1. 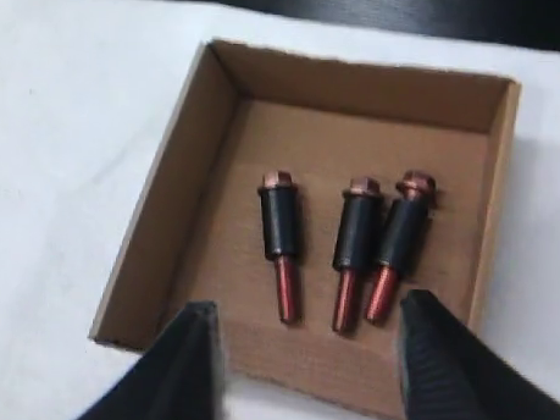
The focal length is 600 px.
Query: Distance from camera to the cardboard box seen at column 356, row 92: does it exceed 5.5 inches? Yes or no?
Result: yes
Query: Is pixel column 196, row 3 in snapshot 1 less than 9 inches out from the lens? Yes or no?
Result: no
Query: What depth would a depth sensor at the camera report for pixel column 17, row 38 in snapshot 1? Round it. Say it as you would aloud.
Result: fifteen inches
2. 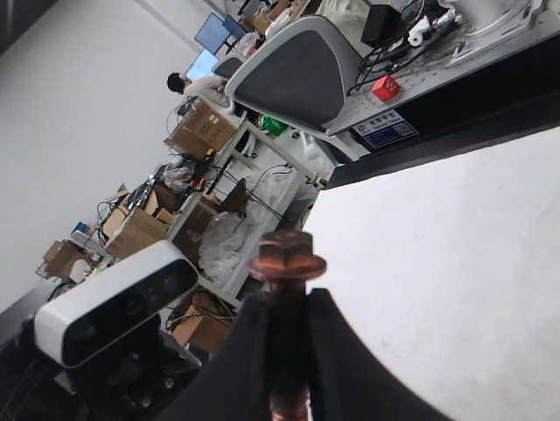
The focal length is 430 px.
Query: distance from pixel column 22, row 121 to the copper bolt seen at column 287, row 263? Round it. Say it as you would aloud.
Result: one hundred sixty-three inches
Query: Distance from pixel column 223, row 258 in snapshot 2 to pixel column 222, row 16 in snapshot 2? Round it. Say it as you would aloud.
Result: one hundred four inches
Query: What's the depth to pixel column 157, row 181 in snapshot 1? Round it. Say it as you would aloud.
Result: eleven inches
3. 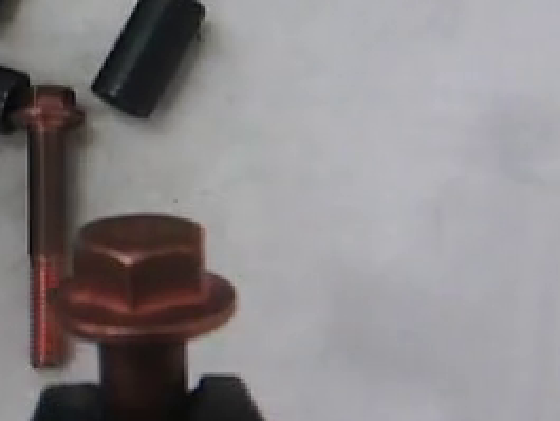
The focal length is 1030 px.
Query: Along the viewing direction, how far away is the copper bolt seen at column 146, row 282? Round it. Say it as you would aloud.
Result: four inches
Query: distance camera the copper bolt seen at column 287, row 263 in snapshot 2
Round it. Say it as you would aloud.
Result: four inches
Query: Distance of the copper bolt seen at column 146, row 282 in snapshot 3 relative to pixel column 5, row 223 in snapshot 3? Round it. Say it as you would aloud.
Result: seven inches
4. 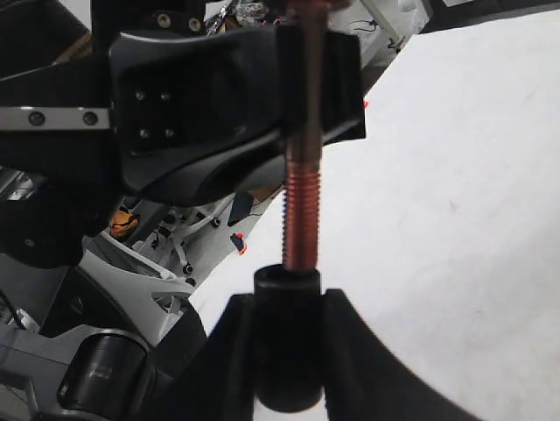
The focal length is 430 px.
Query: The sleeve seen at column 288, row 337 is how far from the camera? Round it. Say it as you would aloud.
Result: four inches
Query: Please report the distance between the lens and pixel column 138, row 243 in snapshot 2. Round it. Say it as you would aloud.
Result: eighty-eight inches
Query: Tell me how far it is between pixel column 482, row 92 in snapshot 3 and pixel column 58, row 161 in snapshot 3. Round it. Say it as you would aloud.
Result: four inches
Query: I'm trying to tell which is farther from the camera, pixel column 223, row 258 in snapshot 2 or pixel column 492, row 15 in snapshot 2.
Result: pixel column 223, row 258 in snapshot 2
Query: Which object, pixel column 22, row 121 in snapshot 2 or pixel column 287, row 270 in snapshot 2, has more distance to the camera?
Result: pixel column 22, row 121 in snapshot 2
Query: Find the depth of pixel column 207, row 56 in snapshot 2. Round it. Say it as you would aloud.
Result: one hundred sixty-five inches
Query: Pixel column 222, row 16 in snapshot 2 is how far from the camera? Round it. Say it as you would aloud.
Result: one hundred sixty-five inches
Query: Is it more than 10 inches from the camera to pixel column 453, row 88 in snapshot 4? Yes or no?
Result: yes
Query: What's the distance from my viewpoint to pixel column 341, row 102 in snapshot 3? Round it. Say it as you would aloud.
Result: eleven inches
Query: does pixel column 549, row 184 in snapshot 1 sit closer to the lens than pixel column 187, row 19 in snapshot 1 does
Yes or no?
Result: yes
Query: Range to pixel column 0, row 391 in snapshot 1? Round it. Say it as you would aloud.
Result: twelve inches
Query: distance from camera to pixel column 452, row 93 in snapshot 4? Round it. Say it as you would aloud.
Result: twenty-two inches
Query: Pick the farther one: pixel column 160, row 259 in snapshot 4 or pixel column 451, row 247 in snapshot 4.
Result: pixel column 160, row 259 in snapshot 4
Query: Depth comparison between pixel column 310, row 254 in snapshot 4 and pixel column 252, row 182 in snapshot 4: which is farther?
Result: pixel column 252, row 182 in snapshot 4
